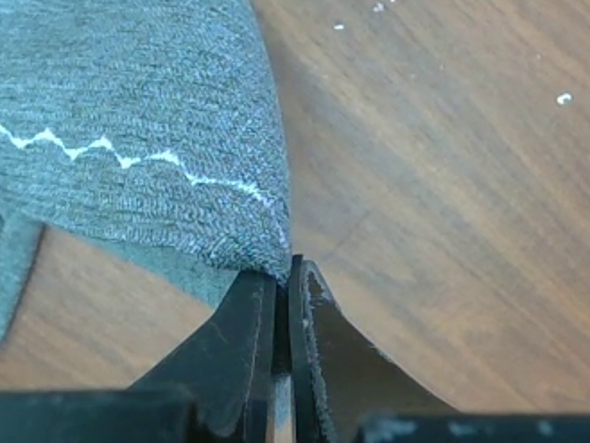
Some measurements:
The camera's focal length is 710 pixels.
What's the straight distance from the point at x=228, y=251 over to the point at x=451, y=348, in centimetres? 23.4 cm
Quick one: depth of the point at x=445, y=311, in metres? 0.344 m
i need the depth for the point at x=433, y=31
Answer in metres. 0.312 m
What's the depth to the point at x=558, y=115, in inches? 12.8 in
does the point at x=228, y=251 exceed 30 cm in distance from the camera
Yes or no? No
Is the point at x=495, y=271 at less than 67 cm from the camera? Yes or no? Yes
